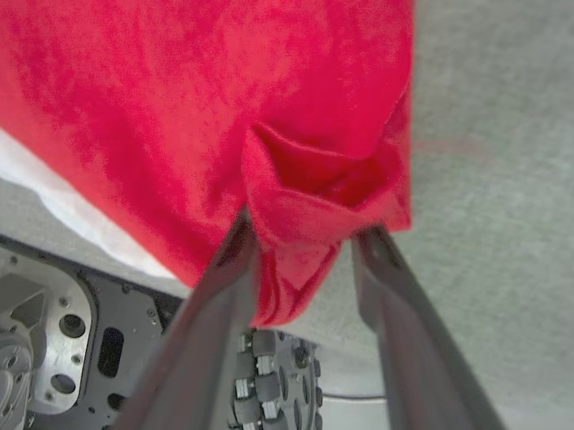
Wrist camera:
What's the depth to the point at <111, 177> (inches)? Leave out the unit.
6.0
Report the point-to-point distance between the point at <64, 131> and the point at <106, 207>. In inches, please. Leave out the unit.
1.3
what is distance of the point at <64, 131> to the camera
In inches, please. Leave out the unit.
5.8
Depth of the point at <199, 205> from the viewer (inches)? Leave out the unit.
5.9
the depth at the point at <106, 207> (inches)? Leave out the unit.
6.1
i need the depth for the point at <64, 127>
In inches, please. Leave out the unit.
5.8
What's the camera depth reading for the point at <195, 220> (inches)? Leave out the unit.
6.0
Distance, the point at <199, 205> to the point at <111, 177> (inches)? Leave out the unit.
1.4
